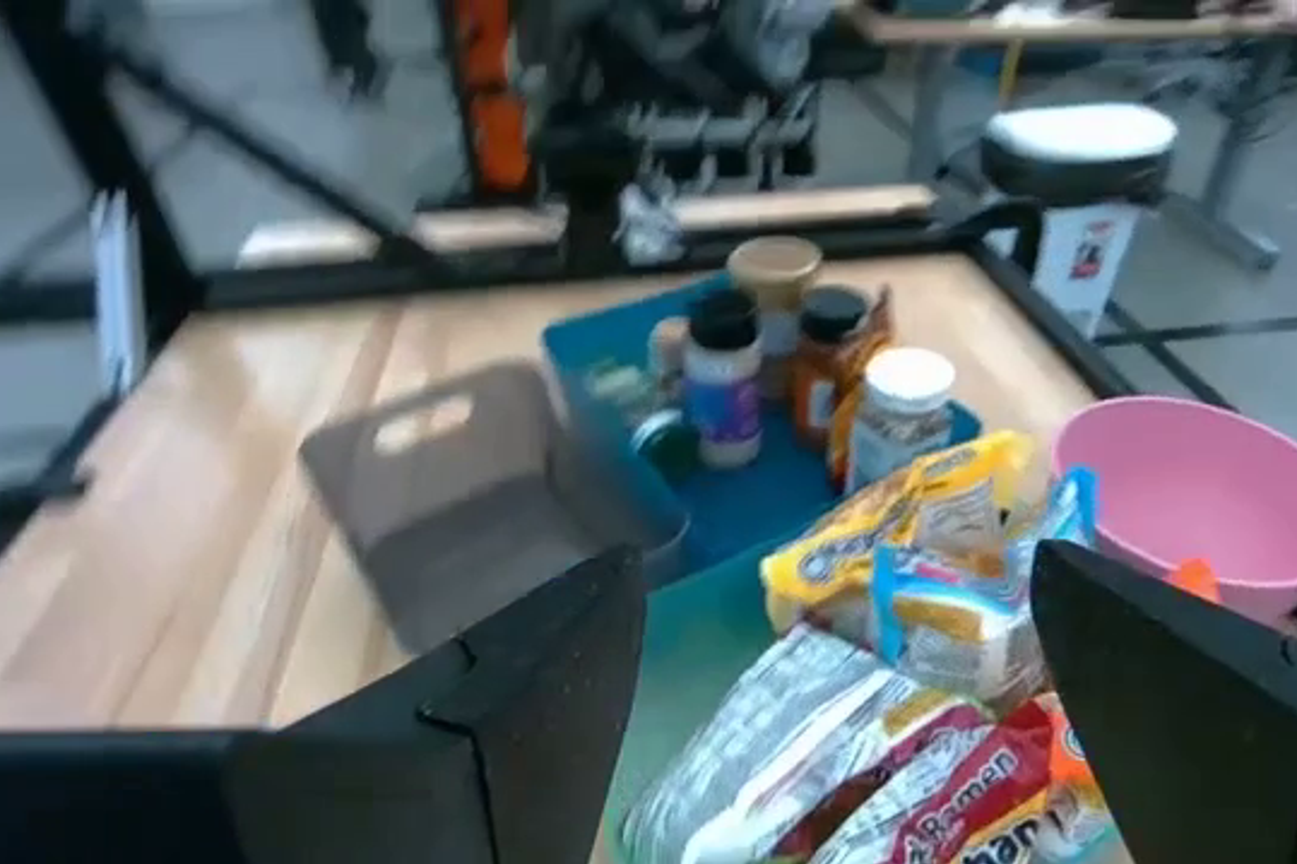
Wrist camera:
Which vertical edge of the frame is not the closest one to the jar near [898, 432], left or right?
left
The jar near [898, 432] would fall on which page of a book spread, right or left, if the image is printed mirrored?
left
